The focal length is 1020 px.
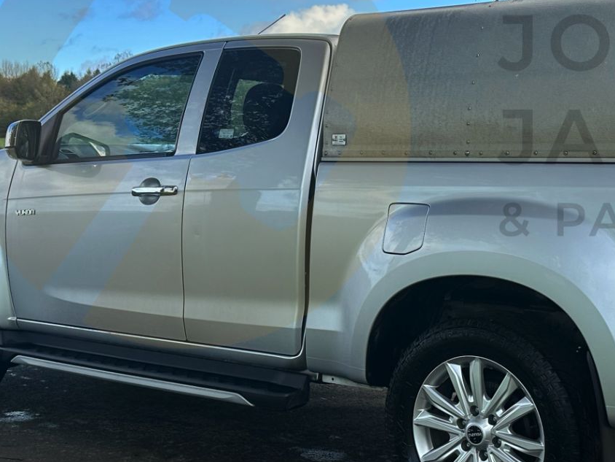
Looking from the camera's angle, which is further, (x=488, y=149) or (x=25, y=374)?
(x=25, y=374)

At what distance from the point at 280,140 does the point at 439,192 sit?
3.14 feet

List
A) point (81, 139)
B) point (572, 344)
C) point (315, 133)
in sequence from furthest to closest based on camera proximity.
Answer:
point (81, 139) → point (315, 133) → point (572, 344)

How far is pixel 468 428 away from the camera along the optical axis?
13.0ft

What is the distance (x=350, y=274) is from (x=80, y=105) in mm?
2191

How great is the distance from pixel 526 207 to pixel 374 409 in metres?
2.61

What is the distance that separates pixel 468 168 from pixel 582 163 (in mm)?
494

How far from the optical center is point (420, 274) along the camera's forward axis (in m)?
4.07

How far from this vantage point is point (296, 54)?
4.83 m

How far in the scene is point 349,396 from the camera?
643 centimetres

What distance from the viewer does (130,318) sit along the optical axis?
208 inches

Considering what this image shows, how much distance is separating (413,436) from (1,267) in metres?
2.82

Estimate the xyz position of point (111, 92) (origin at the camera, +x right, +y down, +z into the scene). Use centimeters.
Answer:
(-105, -76, 563)

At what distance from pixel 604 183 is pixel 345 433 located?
2.45 metres

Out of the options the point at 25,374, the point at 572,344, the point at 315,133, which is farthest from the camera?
the point at 25,374

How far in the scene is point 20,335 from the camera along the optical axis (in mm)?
5858

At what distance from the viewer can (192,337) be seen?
502cm

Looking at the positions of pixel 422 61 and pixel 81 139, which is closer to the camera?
pixel 422 61

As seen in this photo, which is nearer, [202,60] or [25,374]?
[202,60]

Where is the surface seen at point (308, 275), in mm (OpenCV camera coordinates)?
(10, 192, 4535)

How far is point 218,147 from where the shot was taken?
4990mm

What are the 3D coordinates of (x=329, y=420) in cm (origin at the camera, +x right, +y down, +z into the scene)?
(13, 105, 582)

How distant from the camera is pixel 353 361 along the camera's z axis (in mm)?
4377
